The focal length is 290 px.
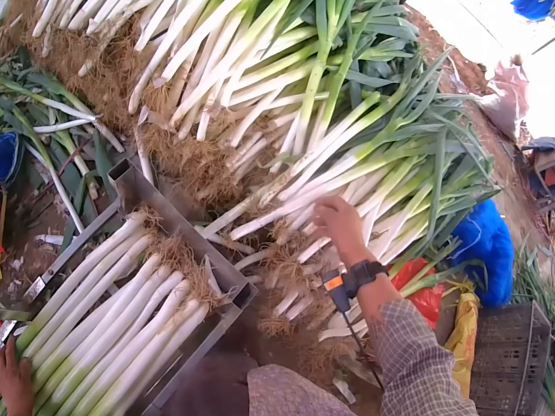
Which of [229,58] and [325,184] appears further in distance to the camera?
[325,184]

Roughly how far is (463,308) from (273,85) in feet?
3.216

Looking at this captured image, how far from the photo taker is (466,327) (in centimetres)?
78.2

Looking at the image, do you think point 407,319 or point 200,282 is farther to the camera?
point 200,282

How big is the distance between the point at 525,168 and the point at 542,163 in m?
0.410

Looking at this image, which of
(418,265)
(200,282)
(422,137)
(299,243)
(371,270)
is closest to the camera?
(371,270)

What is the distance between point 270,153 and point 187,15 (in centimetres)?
36.9

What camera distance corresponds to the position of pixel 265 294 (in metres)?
0.682

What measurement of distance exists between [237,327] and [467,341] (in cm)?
74.6

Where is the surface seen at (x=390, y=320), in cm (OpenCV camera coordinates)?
(15.1, 14.8, 34.5)

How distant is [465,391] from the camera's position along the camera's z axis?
65.8 cm

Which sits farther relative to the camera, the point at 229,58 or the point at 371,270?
the point at 229,58

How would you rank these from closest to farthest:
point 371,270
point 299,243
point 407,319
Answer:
1. point 407,319
2. point 371,270
3. point 299,243

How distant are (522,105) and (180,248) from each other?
90.34 inches

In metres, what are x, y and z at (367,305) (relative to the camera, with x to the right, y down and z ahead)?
(0.131, 0.140, 0.390)

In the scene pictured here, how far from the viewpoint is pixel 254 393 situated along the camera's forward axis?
0.272 meters

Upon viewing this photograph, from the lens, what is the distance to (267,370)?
0.334 m

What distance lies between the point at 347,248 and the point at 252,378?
0.802 feet

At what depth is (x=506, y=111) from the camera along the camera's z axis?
149.9 centimetres

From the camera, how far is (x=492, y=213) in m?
1.006

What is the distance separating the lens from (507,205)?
138.4cm

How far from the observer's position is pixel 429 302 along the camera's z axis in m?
0.853

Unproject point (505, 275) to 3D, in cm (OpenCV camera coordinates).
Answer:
(95.2, 25.5, 91.5)
